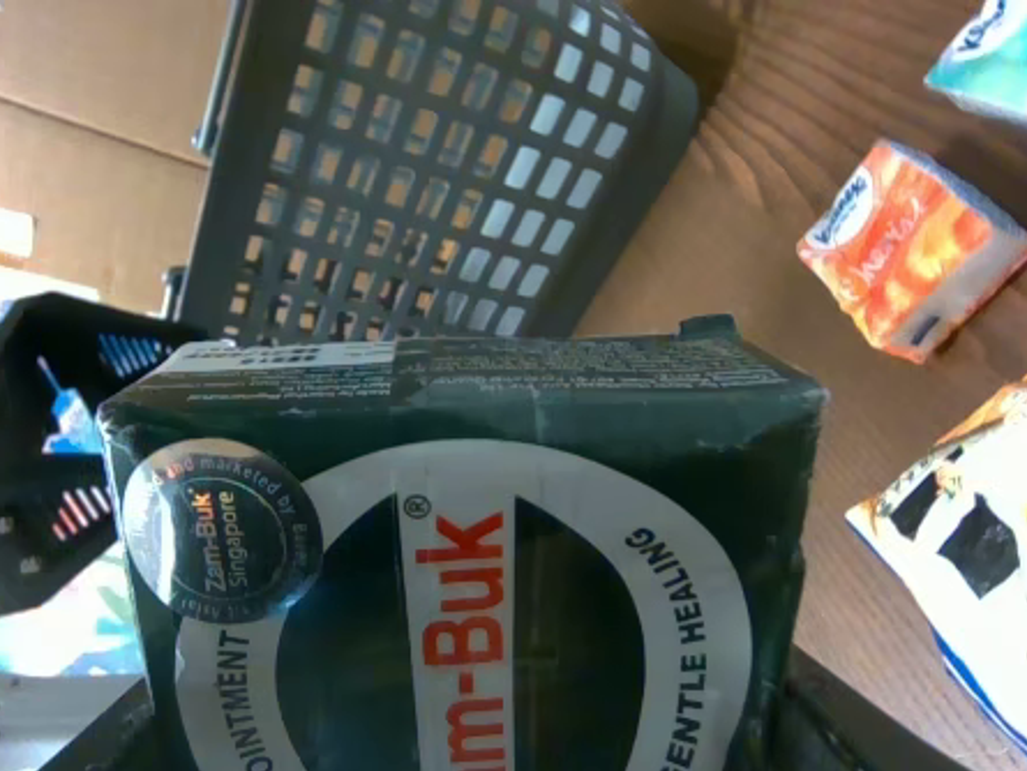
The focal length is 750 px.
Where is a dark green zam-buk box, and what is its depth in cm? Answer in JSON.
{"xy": [460, 532], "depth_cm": 6.2}
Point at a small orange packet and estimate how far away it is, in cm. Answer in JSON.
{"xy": [912, 250], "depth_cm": 25.7}
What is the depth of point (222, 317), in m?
0.49
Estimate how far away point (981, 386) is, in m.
0.25
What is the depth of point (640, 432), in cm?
6.0
